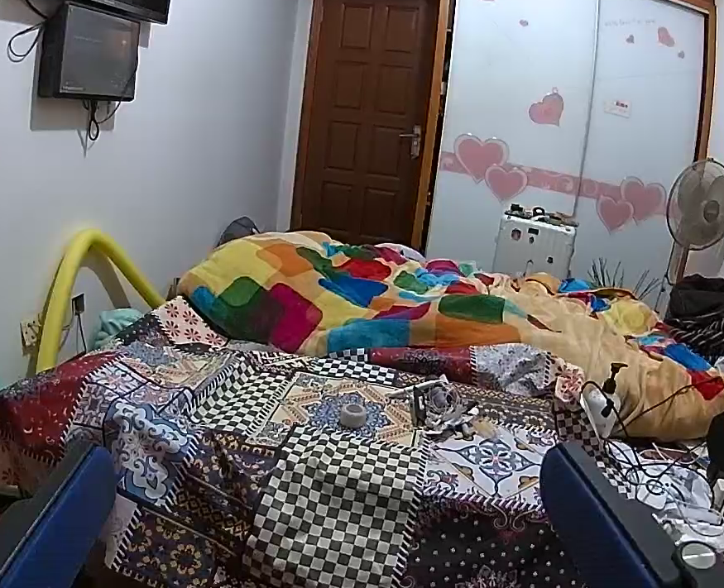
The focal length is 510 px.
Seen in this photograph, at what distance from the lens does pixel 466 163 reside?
253.8 cm

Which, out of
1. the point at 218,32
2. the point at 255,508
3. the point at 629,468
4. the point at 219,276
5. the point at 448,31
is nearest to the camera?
the point at 255,508

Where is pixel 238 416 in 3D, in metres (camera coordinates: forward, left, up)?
(0.720, 0.181, -0.181)

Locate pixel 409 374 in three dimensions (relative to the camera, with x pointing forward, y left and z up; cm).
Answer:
(92.2, -8.7, -14.6)

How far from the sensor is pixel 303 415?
0.752 m

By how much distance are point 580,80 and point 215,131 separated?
1.884 meters

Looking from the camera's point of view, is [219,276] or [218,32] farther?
[218,32]

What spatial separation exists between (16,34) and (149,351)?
3.296 ft

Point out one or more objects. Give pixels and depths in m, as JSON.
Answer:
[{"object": "grey tape roll", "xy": [352, 413], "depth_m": 0.734}, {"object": "crumpled scraps", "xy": [447, 409], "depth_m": 0.785}, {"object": "patchwork bedspread", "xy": [328, 497], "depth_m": 0.614}]

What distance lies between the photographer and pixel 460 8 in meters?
2.324

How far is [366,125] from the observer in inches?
125.06

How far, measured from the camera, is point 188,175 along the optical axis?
2145mm

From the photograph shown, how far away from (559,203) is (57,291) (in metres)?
2.325

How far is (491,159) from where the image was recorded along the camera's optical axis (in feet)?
8.227

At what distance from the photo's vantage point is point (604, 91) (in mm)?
2306

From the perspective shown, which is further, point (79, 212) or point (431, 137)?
point (431, 137)

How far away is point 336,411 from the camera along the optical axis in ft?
2.517

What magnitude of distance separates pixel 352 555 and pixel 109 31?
5.093ft
